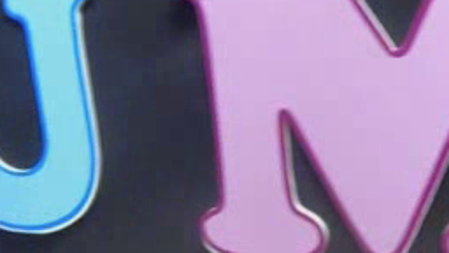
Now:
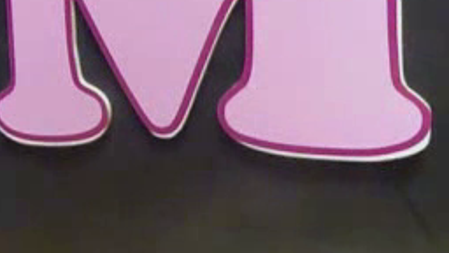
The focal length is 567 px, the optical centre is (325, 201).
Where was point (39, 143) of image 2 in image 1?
out of view
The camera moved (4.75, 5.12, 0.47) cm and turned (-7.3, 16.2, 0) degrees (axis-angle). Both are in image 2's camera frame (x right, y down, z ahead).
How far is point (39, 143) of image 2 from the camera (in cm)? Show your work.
Same point in image 1: out of view, so can't triangulate
Estimated depth ≈ 42.9 cm
